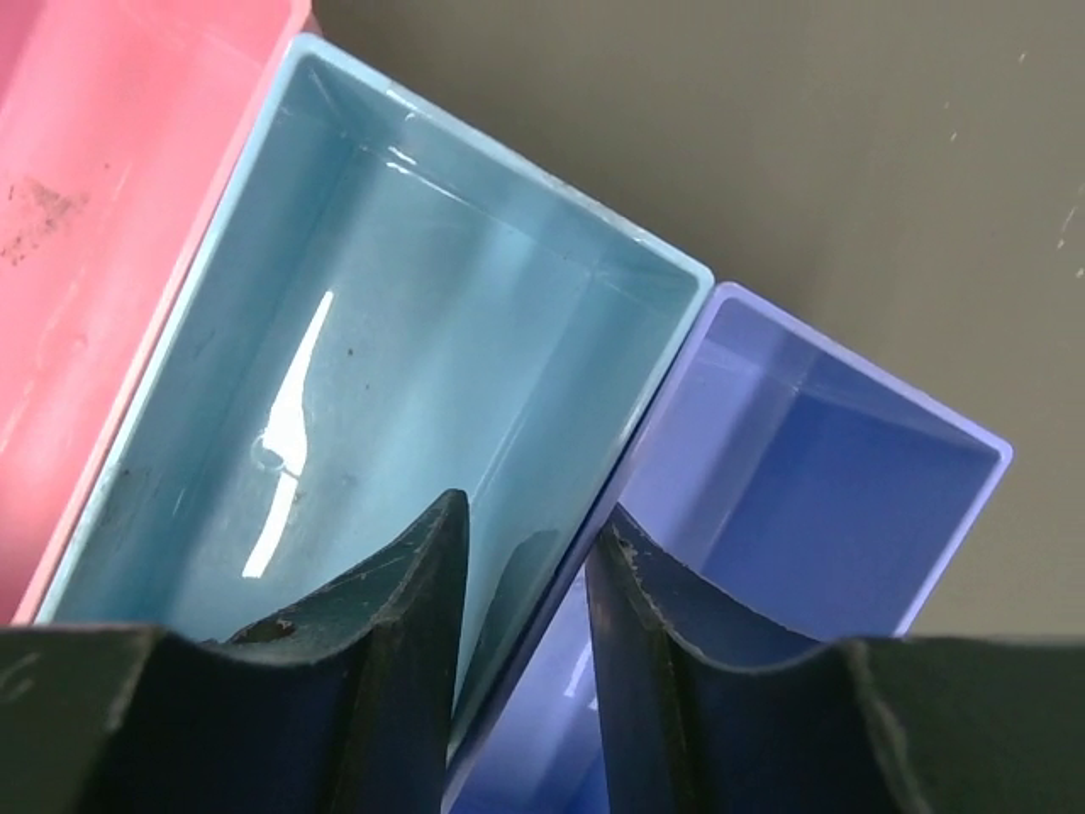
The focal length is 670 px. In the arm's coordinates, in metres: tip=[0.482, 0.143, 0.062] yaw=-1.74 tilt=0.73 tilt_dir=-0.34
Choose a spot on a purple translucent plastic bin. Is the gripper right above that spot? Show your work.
Purple translucent plastic bin: at (801, 475)
Spot straight below the gripper: (525, 502)
Offset right in the picture ≈ 0.077 m
Offset up in the picture ≈ -0.001 m
Picture right, in the arm's axes = (cos(yaw), sin(yaw)) = (cos(-1.74), sin(-1.74)) = (-0.168, -0.986)
Picture up, in the arm's axes = (-sin(yaw), cos(yaw)) = (0.986, -0.168)
Move = offset right × picture right + offset up × picture up = 0.077 × (-0.168, -0.986) + (-0.001) × (0.986, -0.168) = (-0.014, -0.076) m
Target = tip + move = (0.482, 0.143) + (-0.014, -0.076) = (0.468, 0.067) m
Distance to move = √((-0.014)² + (-0.076)²) = 0.077 m
Lined up (within 0.02 m)? 0.077 ≥ 0.02, so no
